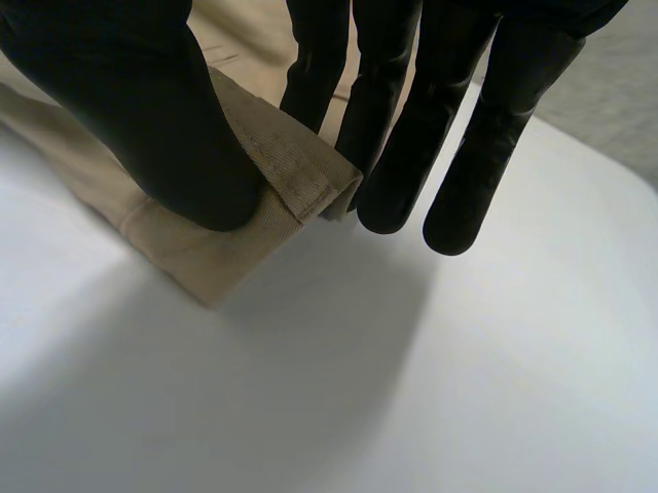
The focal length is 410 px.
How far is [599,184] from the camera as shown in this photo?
44.3cm

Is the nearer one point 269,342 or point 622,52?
point 269,342

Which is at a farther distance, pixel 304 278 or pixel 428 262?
pixel 428 262

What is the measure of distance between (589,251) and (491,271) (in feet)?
0.417

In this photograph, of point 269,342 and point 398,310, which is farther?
point 398,310

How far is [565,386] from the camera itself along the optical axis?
16.5 centimetres

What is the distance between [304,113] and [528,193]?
0.244m

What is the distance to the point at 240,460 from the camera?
0.096m

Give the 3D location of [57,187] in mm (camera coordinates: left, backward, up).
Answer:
(90, -135, 19)

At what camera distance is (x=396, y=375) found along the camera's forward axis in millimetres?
134

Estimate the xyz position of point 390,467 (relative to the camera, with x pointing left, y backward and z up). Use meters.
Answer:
(-0.018, -0.110, -0.062)

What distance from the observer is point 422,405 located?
5.12 inches

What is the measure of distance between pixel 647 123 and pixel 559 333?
1.766 feet

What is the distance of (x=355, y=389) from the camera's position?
12.3cm

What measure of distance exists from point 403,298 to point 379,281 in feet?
0.038

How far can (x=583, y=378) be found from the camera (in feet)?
0.567

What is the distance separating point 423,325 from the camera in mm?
157

